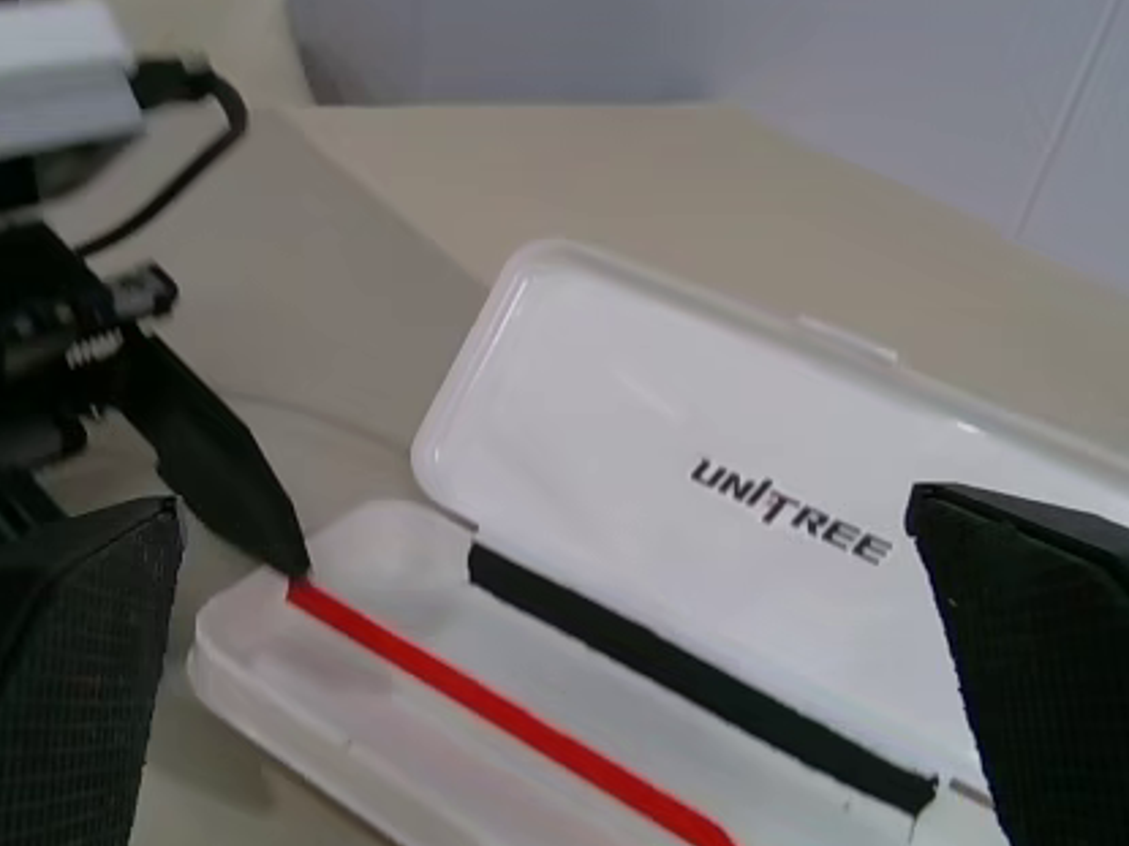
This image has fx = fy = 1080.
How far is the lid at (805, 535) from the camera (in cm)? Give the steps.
Actual size ≈ 8.8 cm
Opposite edges: (743, 677), (887, 351)
Size in pixels = √((887 - 743)² + (677 - 351)²) = 356 px
Distance = focal length · actual size / size in pixels = 1080 · 8.8 / 356 = 26.7 cm
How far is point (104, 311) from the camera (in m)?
0.24
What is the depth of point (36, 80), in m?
0.19
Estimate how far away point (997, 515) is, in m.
0.09
